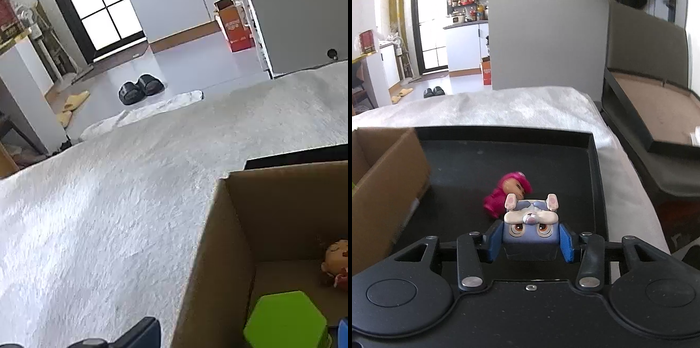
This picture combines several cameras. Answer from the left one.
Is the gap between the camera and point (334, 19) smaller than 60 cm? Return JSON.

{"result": false}

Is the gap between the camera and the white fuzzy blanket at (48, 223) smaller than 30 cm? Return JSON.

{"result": false}

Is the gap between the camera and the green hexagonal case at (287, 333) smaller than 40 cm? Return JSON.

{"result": true}

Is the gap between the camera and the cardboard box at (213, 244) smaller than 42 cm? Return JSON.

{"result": true}

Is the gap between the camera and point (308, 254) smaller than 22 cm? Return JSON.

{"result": false}

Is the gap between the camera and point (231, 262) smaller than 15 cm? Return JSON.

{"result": false}

